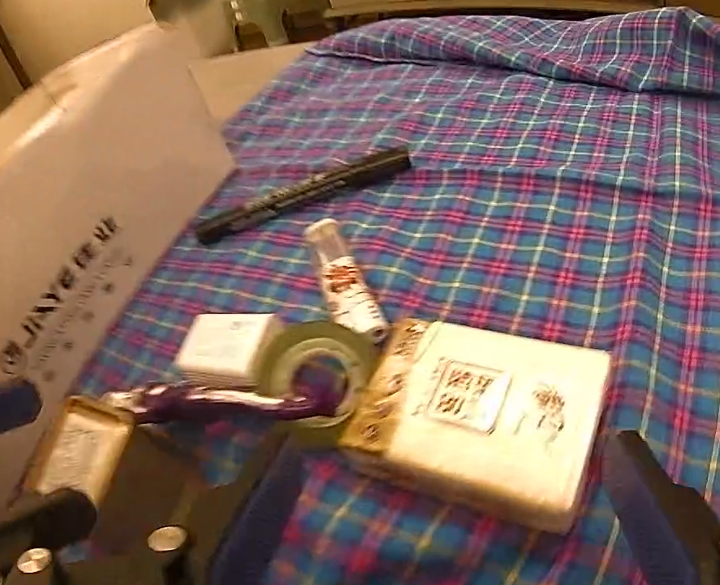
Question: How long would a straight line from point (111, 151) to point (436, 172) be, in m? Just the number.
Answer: 0.185

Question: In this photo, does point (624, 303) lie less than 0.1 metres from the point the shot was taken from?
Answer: No.

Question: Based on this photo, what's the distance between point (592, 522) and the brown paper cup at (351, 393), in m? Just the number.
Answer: Not in this picture.

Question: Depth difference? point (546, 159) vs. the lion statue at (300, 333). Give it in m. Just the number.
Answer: No lion statue in view.

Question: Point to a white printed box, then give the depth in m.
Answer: (495, 420), 0.136 metres

